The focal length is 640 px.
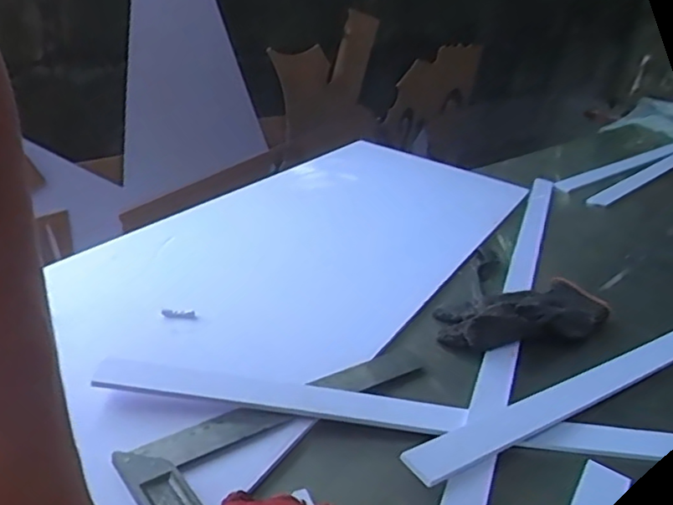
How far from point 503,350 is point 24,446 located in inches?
15.67

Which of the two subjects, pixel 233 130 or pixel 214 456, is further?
pixel 233 130

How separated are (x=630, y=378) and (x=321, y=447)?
0.281 meters

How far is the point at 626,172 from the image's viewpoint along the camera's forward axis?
1.086m

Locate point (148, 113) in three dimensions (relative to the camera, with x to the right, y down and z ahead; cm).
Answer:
(-44.2, -32.8, 149.8)

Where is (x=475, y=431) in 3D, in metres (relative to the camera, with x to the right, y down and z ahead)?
(0.094, 0.121, 0.429)

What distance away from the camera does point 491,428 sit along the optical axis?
43.5 cm

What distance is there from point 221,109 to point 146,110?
226mm

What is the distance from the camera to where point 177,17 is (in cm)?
132.8

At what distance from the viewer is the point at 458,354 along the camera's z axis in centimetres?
53.1

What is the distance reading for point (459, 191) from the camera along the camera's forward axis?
0.915m

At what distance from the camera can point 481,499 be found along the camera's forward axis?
0.403m

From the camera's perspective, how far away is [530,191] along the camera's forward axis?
87.3cm

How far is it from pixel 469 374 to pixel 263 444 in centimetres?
18.3

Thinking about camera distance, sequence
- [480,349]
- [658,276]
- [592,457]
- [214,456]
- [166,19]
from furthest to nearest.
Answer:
[166,19], [658,276], [480,349], [592,457], [214,456]

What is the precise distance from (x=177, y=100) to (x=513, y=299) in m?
1.084

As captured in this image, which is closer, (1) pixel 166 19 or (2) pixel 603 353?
(2) pixel 603 353

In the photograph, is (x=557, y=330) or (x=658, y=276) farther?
(x=658, y=276)

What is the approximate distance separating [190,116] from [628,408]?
1.182 metres

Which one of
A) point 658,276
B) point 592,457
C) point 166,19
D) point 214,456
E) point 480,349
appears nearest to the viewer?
point 214,456

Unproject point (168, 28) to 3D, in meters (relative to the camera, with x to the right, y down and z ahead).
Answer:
(-0.359, -0.479, 1.362)

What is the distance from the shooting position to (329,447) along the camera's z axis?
40.5cm

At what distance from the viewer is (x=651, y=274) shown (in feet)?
2.426
